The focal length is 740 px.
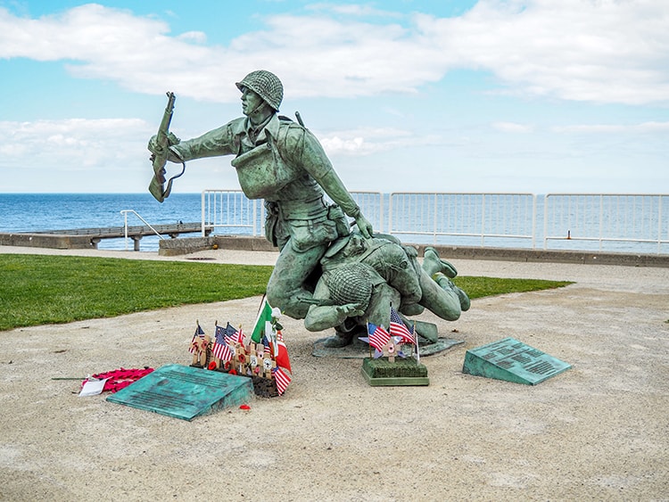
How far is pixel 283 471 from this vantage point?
3.89 meters

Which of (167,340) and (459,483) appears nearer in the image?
(459,483)

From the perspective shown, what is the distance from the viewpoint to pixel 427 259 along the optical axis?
764 cm

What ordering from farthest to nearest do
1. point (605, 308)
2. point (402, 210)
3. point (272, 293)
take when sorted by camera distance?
point (402, 210)
point (605, 308)
point (272, 293)

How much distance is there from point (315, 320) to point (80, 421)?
6.58 feet

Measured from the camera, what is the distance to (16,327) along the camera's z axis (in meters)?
7.98

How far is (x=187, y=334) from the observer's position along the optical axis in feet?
25.1

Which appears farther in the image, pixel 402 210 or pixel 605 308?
pixel 402 210

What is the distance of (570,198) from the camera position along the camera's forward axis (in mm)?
16609

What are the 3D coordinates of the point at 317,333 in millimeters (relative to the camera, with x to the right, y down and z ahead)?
(-177, 891, 7914)

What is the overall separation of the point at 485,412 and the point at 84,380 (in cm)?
307

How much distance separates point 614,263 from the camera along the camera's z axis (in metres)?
15.0

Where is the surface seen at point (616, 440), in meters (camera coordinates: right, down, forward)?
(1.68, 1.13, 4.38)

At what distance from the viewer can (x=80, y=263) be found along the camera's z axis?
14.2 meters

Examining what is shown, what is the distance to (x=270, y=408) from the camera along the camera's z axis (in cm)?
502

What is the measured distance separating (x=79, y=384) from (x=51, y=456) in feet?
5.22

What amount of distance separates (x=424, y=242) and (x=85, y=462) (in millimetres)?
14013

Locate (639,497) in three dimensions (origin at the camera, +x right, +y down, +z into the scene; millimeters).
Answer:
(1477, 1194, 3572)

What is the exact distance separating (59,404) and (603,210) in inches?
541

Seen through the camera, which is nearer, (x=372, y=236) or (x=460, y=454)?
(x=460, y=454)

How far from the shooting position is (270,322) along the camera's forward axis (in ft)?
18.5

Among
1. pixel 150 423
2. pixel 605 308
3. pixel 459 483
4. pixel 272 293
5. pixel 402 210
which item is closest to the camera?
pixel 459 483

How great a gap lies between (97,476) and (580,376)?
3863mm
